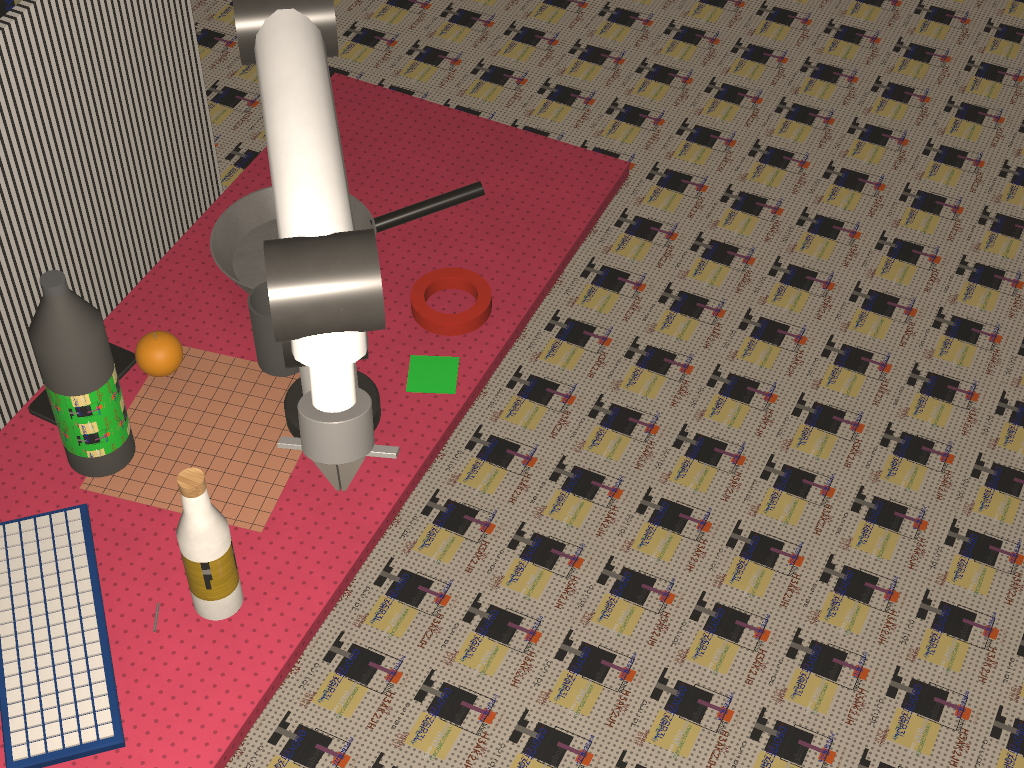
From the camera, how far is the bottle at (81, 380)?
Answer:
1.98 m
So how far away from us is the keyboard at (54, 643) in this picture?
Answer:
1.91 m
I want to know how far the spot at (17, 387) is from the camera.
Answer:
2.67 m
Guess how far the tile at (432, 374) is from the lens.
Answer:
2.23 m
